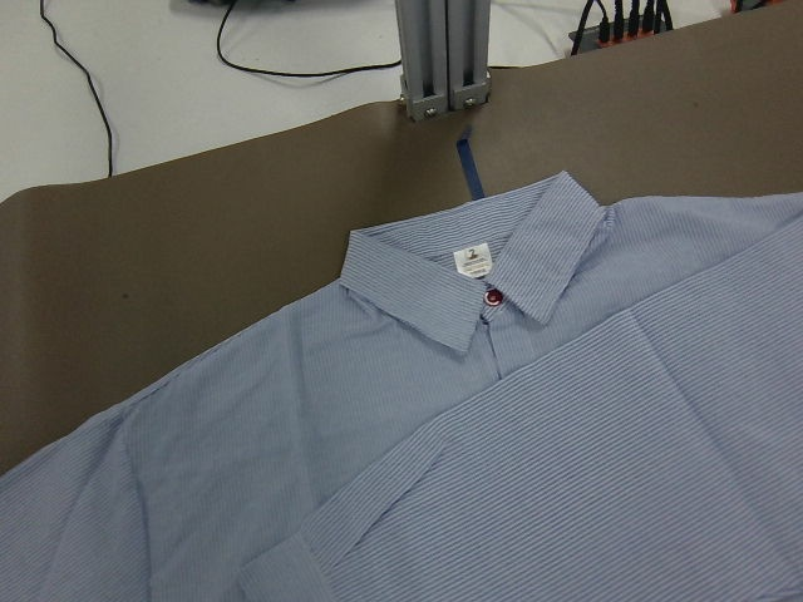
1. Does the white printed label stretch wider than 1.1 cm?
yep
2. In three-dimensional space, how far apart are the white printed label @ (x=472, y=262) and the collar @ (x=550, y=218)? No need to be exact. Reply in plain English.
The vector from the white printed label @ (x=472, y=262) to the collar @ (x=550, y=218) has a length of 7 cm.
